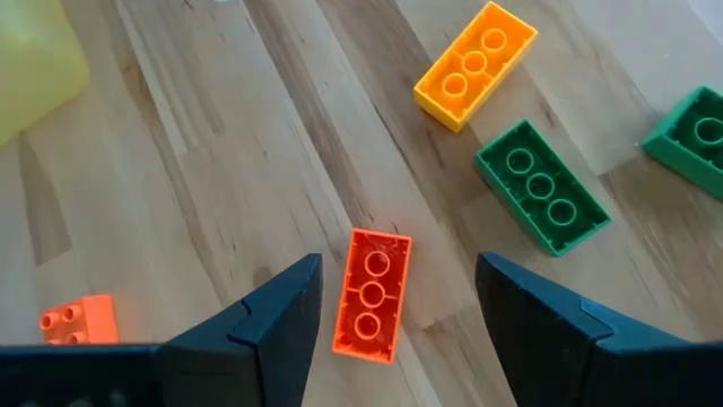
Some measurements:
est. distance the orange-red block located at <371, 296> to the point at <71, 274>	8.2 in
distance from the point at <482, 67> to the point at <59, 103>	11.6 in
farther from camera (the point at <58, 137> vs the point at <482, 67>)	the point at <58, 137>
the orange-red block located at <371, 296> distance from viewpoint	7.6 in
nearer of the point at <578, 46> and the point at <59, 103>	the point at <578, 46>
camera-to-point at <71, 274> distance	9.7 in
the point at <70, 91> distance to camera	10.2 in
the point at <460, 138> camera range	8.4 in
